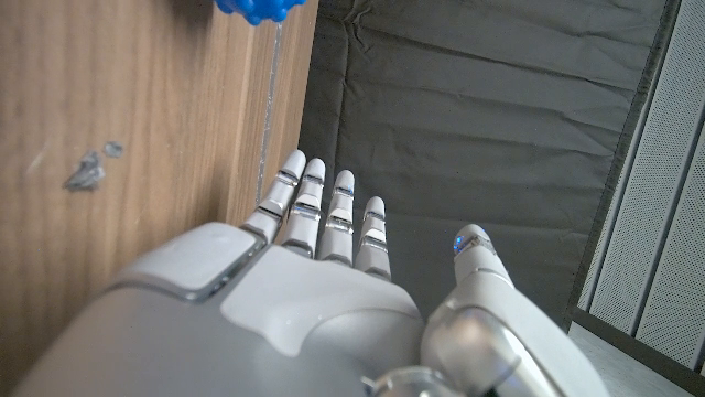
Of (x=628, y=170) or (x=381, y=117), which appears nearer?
(x=381, y=117)

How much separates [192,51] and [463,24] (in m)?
0.640

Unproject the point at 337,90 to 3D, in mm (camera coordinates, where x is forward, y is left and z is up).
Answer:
(579, 46, 254)

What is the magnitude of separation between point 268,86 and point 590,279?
1664 millimetres

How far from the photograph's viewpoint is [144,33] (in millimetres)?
104

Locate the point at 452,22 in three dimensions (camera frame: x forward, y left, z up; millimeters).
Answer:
(572, -223, 399)

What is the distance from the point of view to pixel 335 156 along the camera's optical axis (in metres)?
0.602

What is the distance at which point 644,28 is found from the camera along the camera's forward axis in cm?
60.2

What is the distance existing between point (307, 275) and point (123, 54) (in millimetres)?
110

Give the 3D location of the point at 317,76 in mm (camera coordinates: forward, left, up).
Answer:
(572, 91, 281)

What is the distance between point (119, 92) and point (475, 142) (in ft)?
2.178

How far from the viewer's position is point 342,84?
578mm

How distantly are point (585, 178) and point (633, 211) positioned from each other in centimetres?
76.7

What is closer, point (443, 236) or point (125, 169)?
point (125, 169)

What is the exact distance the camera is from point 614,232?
1.156 m

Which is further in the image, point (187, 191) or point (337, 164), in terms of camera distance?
point (337, 164)

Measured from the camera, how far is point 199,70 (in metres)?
0.146

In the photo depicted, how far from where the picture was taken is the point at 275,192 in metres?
0.121

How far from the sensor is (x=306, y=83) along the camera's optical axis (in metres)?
0.523

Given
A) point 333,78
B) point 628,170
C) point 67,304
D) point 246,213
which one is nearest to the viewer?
point 67,304

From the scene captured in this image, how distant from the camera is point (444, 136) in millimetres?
613

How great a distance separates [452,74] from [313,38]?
336 mm

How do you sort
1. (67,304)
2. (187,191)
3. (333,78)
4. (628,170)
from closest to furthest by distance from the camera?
(67,304) → (187,191) → (333,78) → (628,170)
